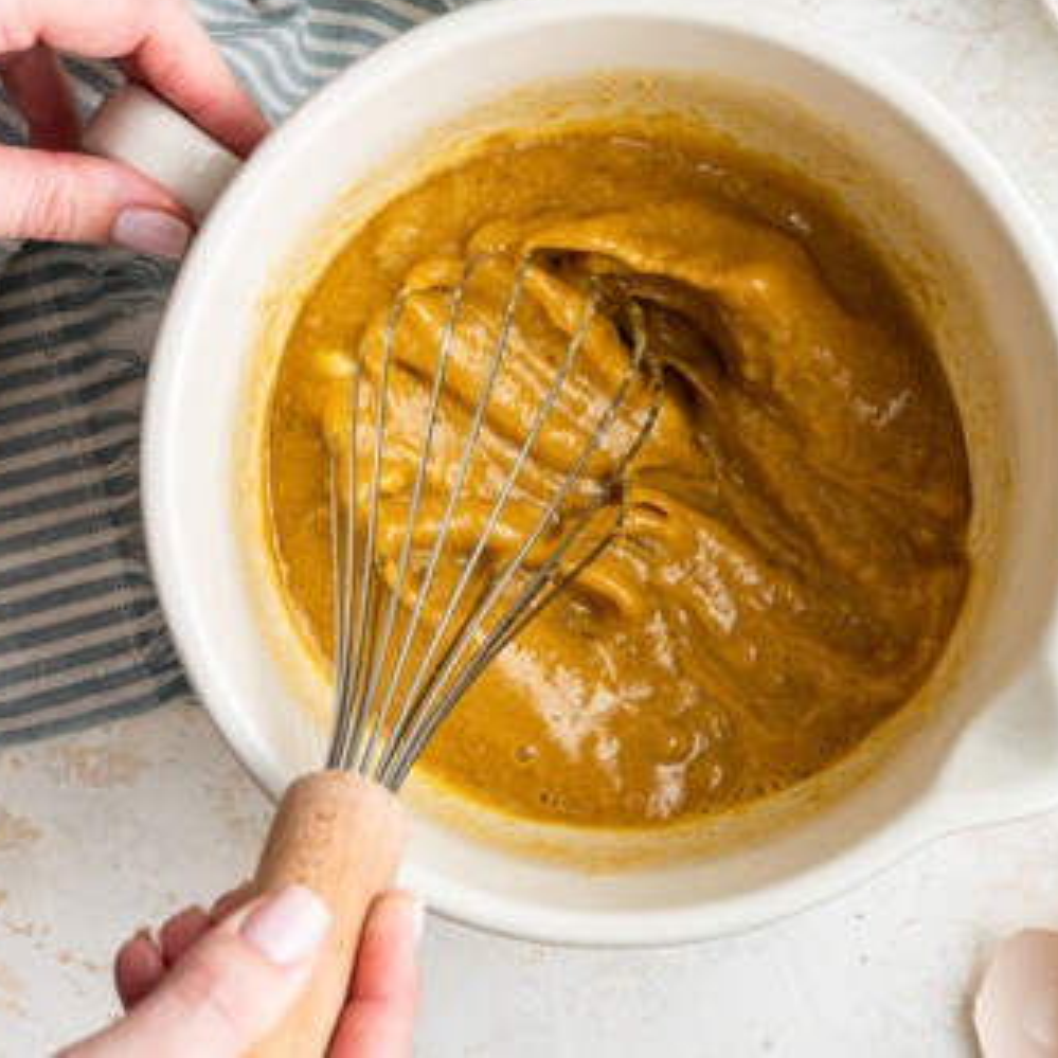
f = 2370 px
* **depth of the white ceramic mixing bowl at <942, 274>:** 54 cm
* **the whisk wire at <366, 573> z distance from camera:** 52 cm
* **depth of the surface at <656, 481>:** 57 cm
